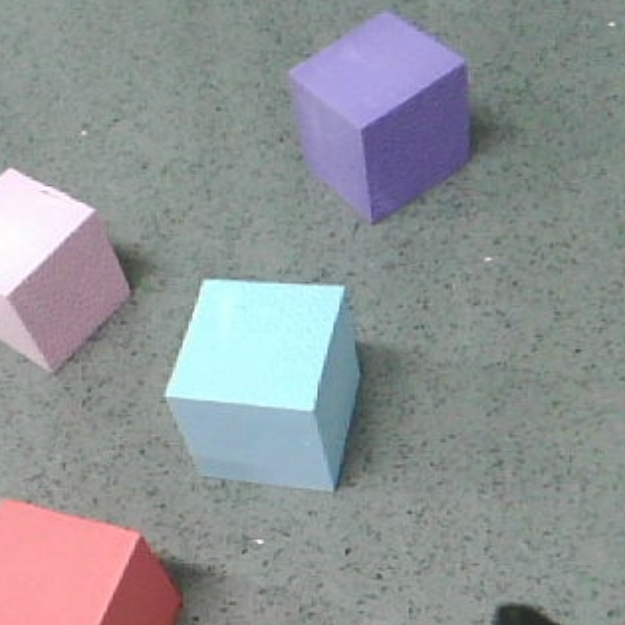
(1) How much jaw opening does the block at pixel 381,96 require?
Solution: Roughly 8.9 centimeters.
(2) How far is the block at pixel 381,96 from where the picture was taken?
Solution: The depth is 44.2 centimeters.
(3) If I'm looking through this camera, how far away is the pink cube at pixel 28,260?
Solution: 43.8 centimeters, roughly.
